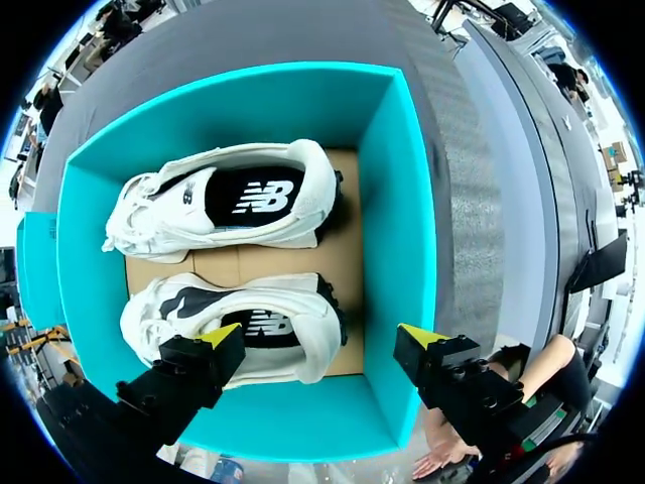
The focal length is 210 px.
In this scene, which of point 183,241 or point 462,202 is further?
point 462,202

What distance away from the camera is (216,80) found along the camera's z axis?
0.10m

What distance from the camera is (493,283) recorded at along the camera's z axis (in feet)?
0.85

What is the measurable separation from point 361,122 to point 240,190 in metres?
0.13

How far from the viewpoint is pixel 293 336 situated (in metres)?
0.20

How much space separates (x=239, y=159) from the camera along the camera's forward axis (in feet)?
0.53

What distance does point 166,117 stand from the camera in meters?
0.12

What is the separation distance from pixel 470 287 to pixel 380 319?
0.18 m

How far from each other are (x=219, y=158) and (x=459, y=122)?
0.35 m

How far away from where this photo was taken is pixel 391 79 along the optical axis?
4.25 inches

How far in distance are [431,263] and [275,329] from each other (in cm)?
15.4

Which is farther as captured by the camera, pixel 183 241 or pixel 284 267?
pixel 284 267

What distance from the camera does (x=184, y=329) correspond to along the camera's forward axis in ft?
0.46

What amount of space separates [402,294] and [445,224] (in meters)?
0.17

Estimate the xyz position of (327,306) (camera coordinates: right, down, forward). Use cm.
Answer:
(0.5, 4.6, 16.3)

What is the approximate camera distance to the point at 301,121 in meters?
0.17

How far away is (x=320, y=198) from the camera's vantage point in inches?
5.09

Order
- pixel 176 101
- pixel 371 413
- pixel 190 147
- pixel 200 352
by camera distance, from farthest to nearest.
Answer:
pixel 190 147 → pixel 371 413 → pixel 176 101 → pixel 200 352

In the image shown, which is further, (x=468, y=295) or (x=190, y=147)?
(x=468, y=295)

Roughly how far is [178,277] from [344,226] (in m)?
0.21

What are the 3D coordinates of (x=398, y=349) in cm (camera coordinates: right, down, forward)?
(4.1, 5.4, 9.8)

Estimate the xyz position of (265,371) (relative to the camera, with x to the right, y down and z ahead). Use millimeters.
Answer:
(-45, 101, 148)

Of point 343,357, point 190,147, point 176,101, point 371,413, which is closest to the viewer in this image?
point 176,101
